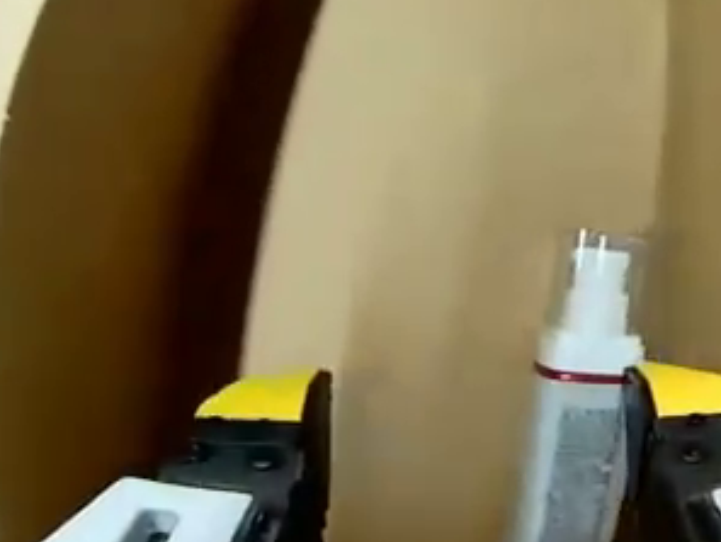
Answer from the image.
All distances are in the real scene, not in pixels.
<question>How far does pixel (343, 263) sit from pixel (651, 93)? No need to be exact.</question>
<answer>0.12m</answer>
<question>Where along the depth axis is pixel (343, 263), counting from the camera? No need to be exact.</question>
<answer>0.15m</answer>
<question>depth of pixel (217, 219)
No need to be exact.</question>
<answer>0.16m</answer>
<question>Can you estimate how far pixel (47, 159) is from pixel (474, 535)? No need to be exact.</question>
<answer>0.16m</answer>
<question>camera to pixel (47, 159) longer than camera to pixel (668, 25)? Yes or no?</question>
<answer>no</answer>
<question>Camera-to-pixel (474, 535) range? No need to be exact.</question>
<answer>0.15m</answer>
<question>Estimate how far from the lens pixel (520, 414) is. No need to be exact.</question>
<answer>0.15m</answer>
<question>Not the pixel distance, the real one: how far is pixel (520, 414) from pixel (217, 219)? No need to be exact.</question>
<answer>0.11m</answer>
